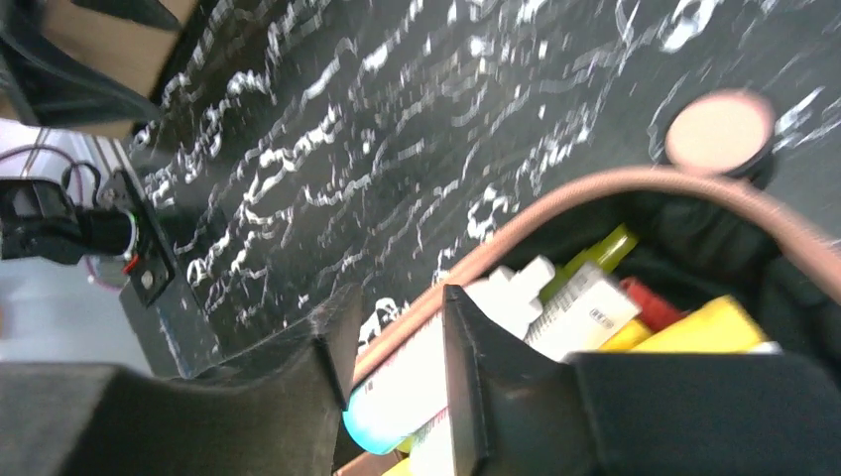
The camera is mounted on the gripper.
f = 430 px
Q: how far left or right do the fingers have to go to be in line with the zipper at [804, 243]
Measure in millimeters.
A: 163mm to the right
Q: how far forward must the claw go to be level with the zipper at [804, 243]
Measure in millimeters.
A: about 26mm
